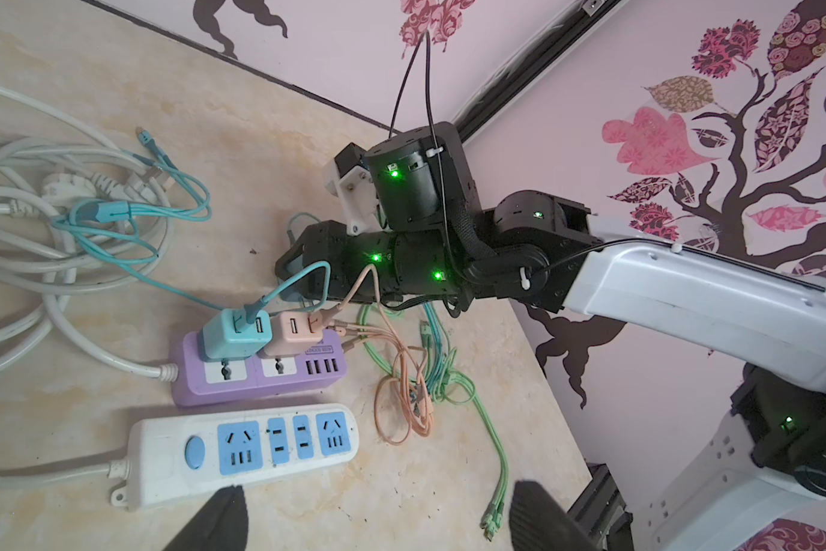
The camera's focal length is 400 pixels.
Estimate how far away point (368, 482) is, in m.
0.404
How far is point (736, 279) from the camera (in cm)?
25.7
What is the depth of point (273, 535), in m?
0.321
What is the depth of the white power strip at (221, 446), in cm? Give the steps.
Real span: about 18.6 cm
Edges: (129, 467), (353, 418)
Span in the image = sqrt((353 - 129)^2 + (467 - 418)^2) = 229 px
Distance from the camera = focal length * real span / span in the image = 400 * 18.6 / 229 = 32.5 cm
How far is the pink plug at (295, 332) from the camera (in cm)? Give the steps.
Real span: about 4.1 cm
Edges: (273, 334), (322, 330)
Span in the image = sqrt((322 - 273)^2 + (334 - 330)^2) = 49 px
Distance from the camera = focal length * real span / span in the image = 400 * 4.1 / 49 = 33.5 cm
